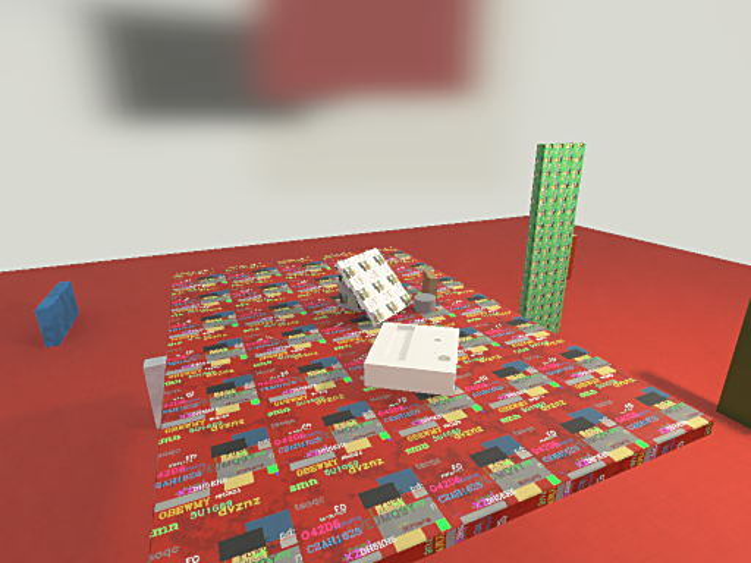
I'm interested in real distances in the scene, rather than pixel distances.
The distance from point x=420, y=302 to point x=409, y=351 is 283 millimeters.
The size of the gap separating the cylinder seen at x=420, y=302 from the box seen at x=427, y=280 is 43 millimeters.
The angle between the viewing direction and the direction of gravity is 70°.
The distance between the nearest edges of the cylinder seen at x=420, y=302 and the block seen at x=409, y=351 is 167 millimeters.
